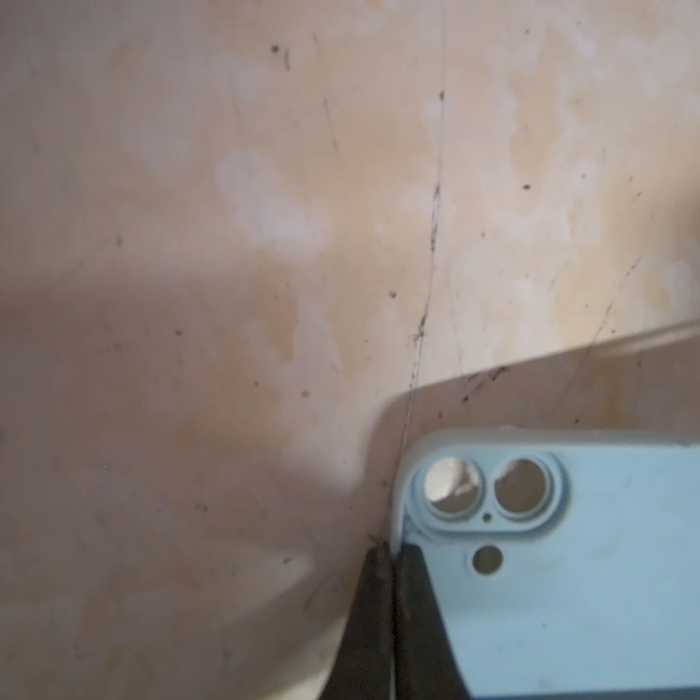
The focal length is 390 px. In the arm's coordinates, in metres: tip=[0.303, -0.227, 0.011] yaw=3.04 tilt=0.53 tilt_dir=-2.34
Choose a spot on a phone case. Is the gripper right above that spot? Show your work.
Phone case: pixel (659, 570)
Where the gripper would land: (382, 559)
Gap right in the picture ≈ 0.069 m
Gap up in the picture ≈ -0.005 m
Picture right, in the arm's axes = (cos(yaw), sin(yaw)) = (cos(3.04), sin(3.04)) = (-0.995, 0.101)
Picture up, in the arm's axes = (-sin(yaw), cos(yaw)) = (-0.101, -0.995)
Move = gap right * picture right + gap up * picture up = 0.069 * (-0.995, 0.101) + (-0.005) * (-0.101, -0.995) = (-0.068, 0.012) m
Goal = tip + move = (0.303, -0.227) + (-0.068, 0.012) = (0.235, -0.215) m
Length of the move = sqrt((-0.068)^2 + 0.012^2) = 0.069 m
Lined up (within 0.02 m)? 0.069 >= 0.02, so no
